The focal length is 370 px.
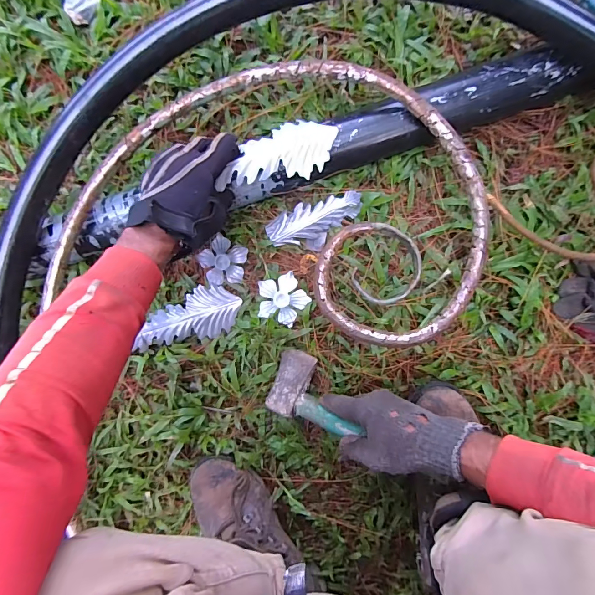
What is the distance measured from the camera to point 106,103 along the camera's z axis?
1.609ft

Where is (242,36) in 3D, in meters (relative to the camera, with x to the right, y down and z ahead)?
(-0.085, -0.399, 0.559)

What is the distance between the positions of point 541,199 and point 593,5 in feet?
0.825

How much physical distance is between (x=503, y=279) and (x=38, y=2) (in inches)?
31.87

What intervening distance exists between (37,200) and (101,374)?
1.057ft

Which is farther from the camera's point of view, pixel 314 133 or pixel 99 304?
pixel 314 133

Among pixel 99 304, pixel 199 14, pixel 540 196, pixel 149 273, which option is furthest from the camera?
pixel 540 196

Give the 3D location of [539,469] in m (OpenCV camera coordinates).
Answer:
(0.220, 0.156, 0.332)

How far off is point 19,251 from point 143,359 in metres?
0.223

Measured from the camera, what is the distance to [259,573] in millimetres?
347

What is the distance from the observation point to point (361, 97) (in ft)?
1.771

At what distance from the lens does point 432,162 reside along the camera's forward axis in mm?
541

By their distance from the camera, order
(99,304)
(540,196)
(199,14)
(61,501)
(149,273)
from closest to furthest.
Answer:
1. (61,501)
2. (99,304)
3. (149,273)
4. (199,14)
5. (540,196)

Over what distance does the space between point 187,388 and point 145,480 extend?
0.522 ft

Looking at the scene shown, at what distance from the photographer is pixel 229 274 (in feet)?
1.870

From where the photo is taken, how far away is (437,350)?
533 mm

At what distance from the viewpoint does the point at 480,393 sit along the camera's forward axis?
52.9 cm

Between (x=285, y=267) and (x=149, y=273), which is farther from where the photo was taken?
(x=285, y=267)

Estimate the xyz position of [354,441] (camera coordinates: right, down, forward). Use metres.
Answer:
(0.071, 0.178, 0.452)

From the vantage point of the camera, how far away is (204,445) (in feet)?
1.849

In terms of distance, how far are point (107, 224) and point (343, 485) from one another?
522mm

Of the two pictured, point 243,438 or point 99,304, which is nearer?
point 99,304

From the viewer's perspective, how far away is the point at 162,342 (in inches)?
22.59
